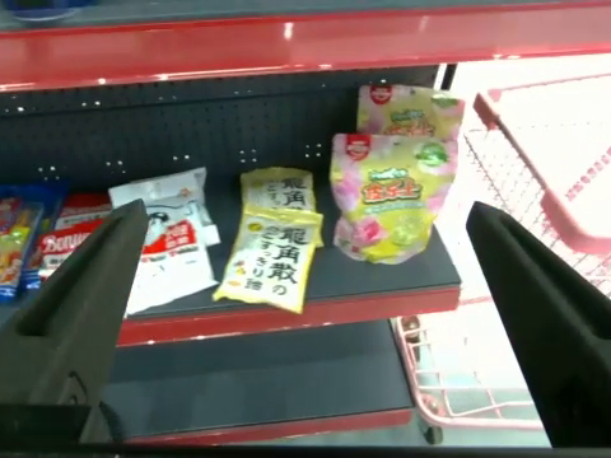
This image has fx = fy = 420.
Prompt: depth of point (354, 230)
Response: 64 cm.

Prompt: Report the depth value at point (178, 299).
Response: 61 cm.

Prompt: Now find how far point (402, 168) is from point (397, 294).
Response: 20 cm.

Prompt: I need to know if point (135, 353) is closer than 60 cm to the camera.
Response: No.

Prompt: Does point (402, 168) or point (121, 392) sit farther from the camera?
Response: Point (121, 392).

